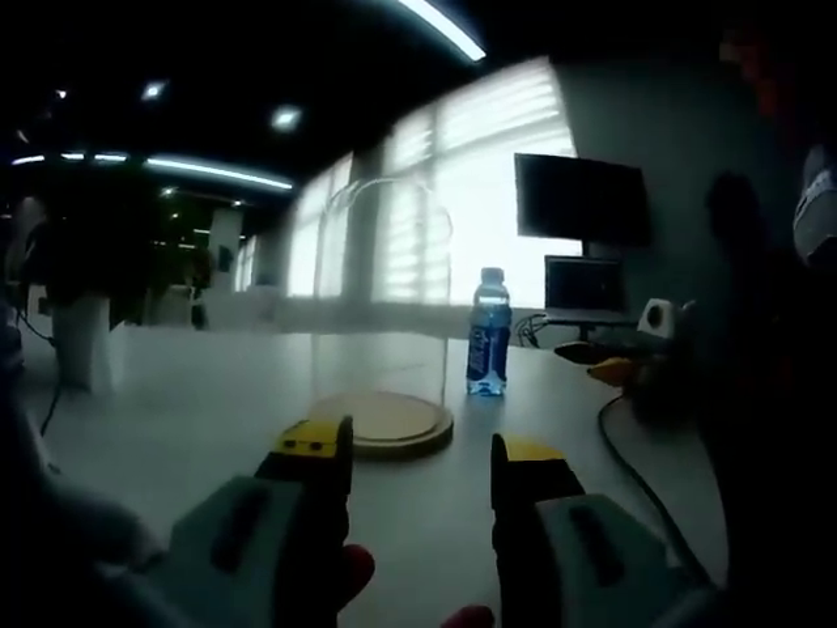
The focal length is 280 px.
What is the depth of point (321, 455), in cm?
7.6
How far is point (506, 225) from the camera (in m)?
1.600
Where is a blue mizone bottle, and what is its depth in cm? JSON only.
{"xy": [489, 336], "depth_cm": 44.1}
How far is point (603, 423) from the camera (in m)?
0.282
